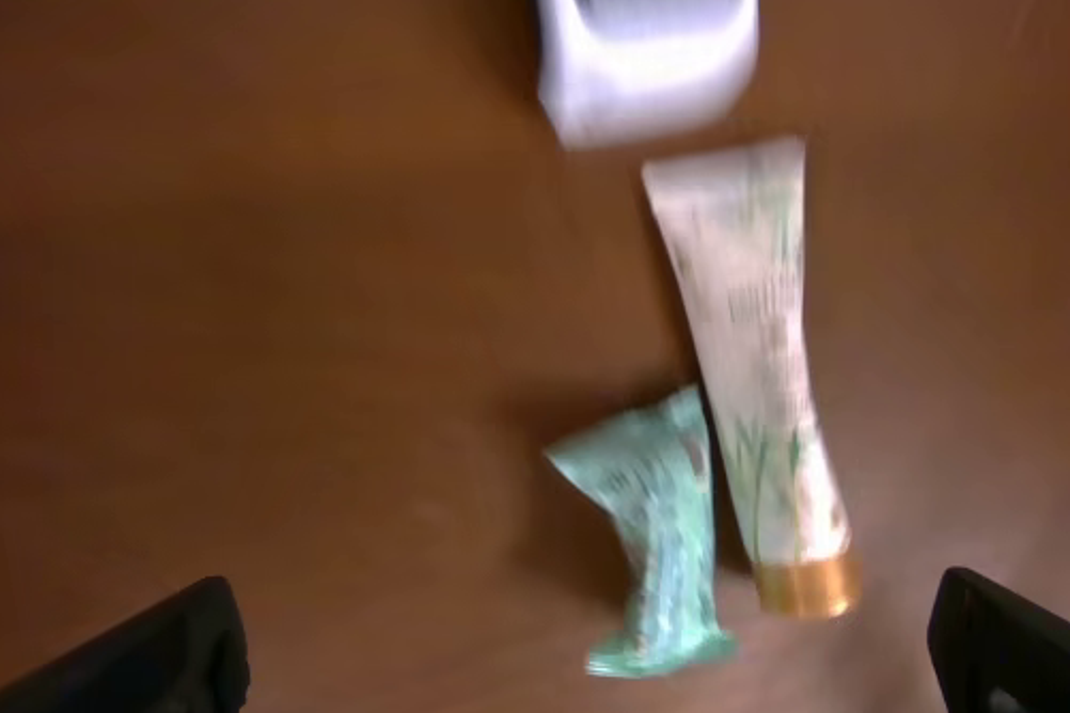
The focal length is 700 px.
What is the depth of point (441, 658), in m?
0.31
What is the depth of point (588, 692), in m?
0.32
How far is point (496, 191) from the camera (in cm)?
29.3
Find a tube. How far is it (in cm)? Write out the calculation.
Location: (725, 195)
Endpoints: (721, 152), (805, 616)
Apparent span = sqrt((805 - 721)^2 + (616 - 152)^2) = 472 px
True span ≈ 20.7 cm
Depth = focal length * true span / apparent span = 700 * 20.7 / 472 = 30.7 cm
